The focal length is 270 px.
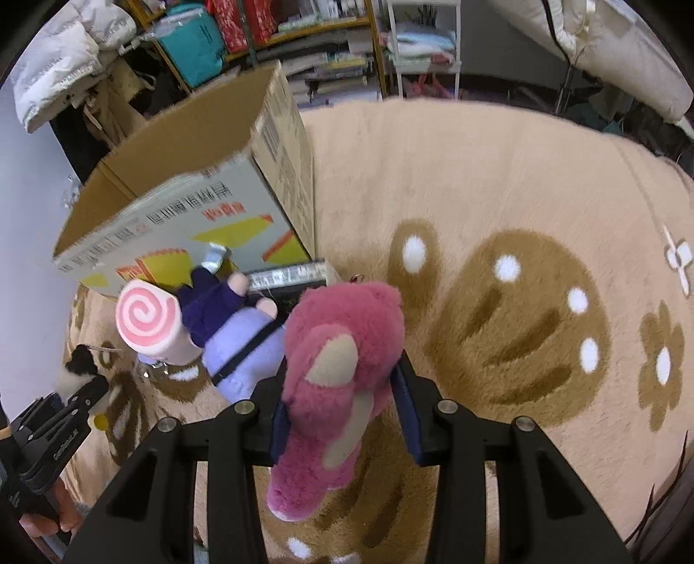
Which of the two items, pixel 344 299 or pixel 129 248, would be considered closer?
pixel 344 299

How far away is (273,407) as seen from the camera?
0.07 metres

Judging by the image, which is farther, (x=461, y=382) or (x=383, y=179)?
(x=383, y=179)

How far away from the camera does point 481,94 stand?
2.762 feet

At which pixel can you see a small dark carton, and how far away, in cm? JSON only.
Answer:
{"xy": [291, 278], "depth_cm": 15.6}

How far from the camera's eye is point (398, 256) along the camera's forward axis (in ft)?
0.64

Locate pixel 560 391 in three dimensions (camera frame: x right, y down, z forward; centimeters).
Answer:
(15.4, 7.4, 13.5)

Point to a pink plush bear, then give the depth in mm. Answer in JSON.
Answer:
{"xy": [338, 369], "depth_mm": 75}

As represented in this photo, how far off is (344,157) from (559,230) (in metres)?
0.22

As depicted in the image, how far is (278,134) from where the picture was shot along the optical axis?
0.14 meters

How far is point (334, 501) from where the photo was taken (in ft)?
0.47

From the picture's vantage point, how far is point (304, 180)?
19.9 cm

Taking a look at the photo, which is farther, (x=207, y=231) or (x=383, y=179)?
(x=383, y=179)

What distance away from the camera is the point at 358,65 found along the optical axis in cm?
66.7

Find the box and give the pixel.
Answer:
(182, 174)

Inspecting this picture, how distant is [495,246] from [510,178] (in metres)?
0.08

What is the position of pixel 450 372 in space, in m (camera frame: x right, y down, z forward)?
(0.068, 0.055, 0.160)

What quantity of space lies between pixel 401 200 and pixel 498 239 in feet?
0.28

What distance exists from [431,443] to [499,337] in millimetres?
130

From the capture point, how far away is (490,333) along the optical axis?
6.42 inches
